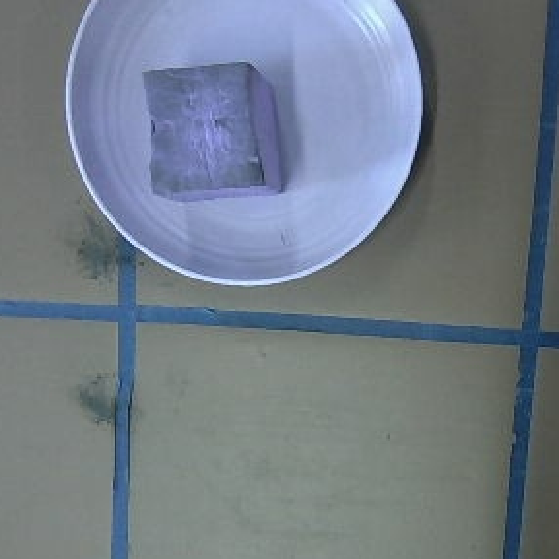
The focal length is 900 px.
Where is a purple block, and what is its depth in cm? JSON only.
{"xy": [212, 127], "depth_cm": 46.3}
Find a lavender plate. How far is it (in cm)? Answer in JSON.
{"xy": [342, 53], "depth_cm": 51.0}
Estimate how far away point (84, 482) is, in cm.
55.5
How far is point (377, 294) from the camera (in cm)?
53.1
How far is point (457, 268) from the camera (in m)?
0.527
